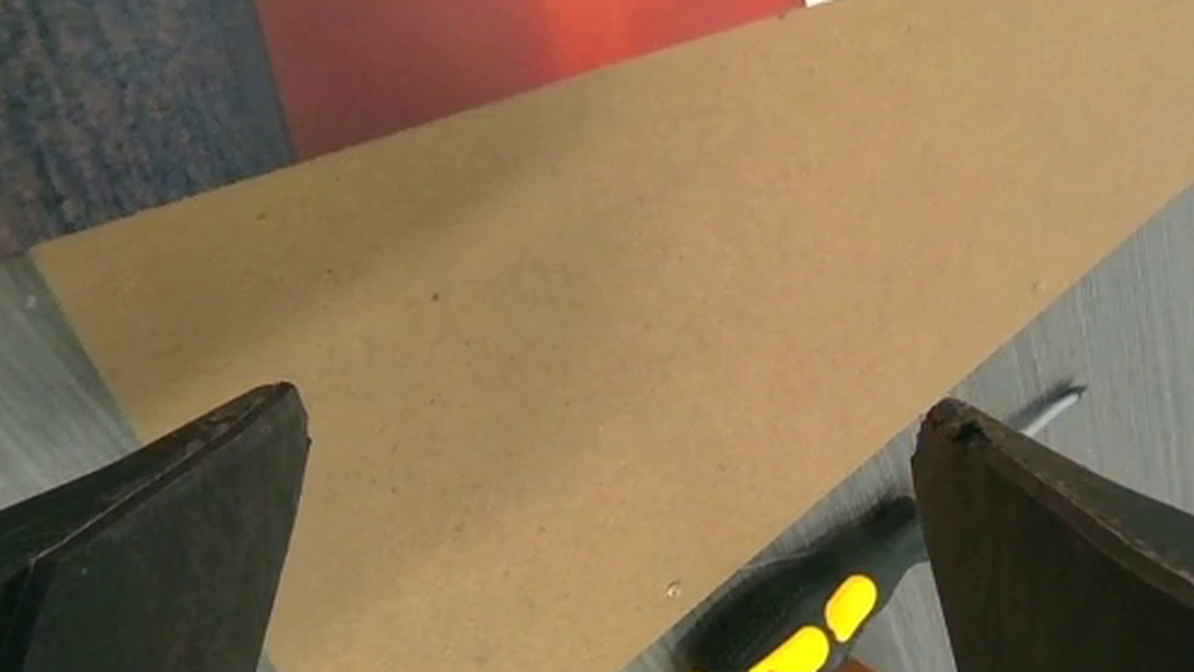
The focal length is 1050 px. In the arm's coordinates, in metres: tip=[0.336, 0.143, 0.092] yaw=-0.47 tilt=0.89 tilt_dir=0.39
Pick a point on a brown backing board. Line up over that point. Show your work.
Brown backing board: pixel (612, 300)
Where the gripper would land: (378, 314)
Gap right in the picture ≈ 0.057 m
Gap up in the picture ≈ -0.007 m
Picture right, in the arm's axes = (cos(yaw), sin(yaw)) = (cos(-0.47), sin(-0.47)) = (0.892, -0.453)
Picture up, in the arm's axes = (-sin(yaw), cos(yaw)) = (0.453, 0.892)
Move = gap right × picture right + gap up × picture up = 0.057 × (0.892, -0.453) + (-0.007) × (0.453, 0.892) = (0.048, -0.032) m
Target = tip + move = (0.336, 0.143) + (0.048, -0.032) = (0.384, 0.111) m
Distance to move = √(0.048² + (-0.032)²) = 0.058 m
Lined up already (within 0.02 m)? 0.058 ≥ 0.02, so no
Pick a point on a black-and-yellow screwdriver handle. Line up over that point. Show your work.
Black-and-yellow screwdriver handle: pixel (769, 646)
Where the gripper would land: (378, 314)
Gap right in the picture ≈ 0.100 m
Gap up in the picture ≈ -0.105 m
Picture right, in the arm's axes = (cos(yaw), sin(yaw)) = (cos(-0.47), sin(-0.47)) = (0.892, -0.453)
Picture up, in the arm's axes = (-sin(yaw), cos(yaw)) = (0.453, 0.892)
Move = gap right × picture right + gap up × picture up = 0.100 × (0.892, -0.453) + (-0.105) × (0.453, 0.892) = (0.042, -0.139) m
Target = tip + move = (0.336, 0.143) + (0.042, -0.139) = (0.378, 0.004) m
Distance to move = √(0.042² + (-0.139)²) = 0.145 m
Lined up already (within 0.02 m)? 0.145 ≥ 0.02, so no
